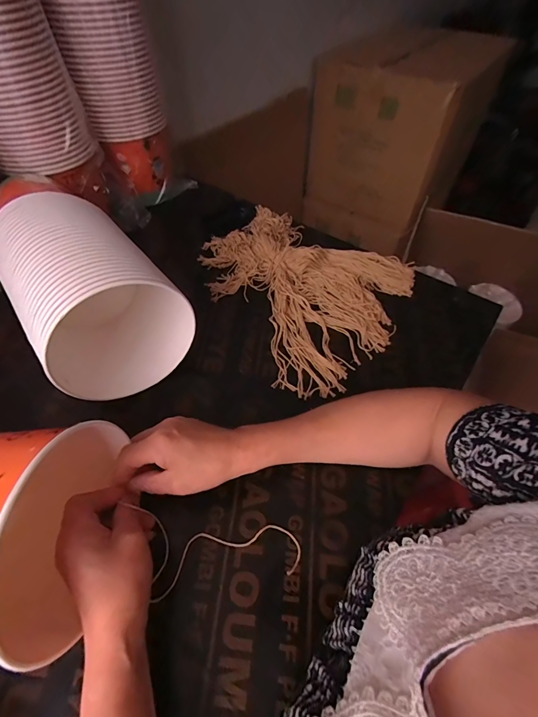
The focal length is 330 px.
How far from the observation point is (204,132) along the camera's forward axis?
1.37m

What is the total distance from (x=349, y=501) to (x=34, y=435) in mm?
297

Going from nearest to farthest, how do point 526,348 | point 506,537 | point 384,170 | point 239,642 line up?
point 506,537 < point 239,642 < point 526,348 < point 384,170

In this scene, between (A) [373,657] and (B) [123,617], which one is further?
(B) [123,617]

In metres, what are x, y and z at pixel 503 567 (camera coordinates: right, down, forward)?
(0.139, 0.124, 0.198)

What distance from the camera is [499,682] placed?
160 millimetres

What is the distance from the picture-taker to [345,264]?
566mm

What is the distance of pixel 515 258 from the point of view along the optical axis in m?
1.00

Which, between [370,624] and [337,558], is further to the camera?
[337,558]

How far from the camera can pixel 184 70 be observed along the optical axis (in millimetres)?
1210

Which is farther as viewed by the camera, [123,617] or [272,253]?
[272,253]

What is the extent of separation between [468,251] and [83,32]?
1.07 meters

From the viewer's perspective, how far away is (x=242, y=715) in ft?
0.85

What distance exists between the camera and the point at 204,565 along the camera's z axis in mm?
319

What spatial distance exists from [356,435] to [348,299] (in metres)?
0.26

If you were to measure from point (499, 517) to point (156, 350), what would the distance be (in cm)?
39.2

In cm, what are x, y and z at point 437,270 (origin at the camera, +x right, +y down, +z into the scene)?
(56.6, -29.6, 112.2)

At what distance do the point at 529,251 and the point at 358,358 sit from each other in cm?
85.2

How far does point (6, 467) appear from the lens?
224 millimetres

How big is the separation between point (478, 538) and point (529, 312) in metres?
1.31

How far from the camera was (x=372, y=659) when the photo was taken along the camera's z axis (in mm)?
211

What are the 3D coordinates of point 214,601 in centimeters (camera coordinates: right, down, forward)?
(-4.9, 21.9, 30.2)

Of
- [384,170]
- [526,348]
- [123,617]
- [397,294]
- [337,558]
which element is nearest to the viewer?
[123,617]
